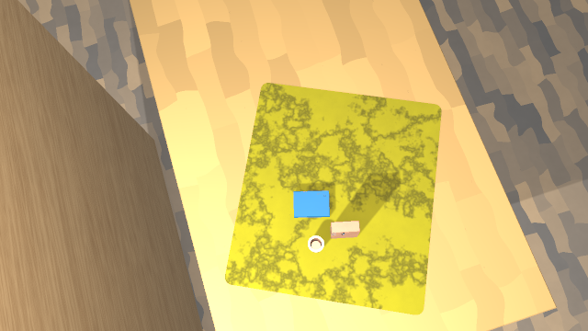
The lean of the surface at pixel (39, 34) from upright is 0 degrees.
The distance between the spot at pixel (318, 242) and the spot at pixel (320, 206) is 6.9 cm.
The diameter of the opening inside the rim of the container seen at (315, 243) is 2.2 cm.
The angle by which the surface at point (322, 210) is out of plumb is 90 degrees.
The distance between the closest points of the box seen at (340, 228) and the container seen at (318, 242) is 1.6 cm.
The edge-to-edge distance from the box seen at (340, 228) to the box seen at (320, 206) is 2.3 cm.
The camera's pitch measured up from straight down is 16 degrees.
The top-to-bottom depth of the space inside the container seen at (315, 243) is 2.6 cm.
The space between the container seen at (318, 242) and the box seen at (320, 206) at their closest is 4.1 cm.
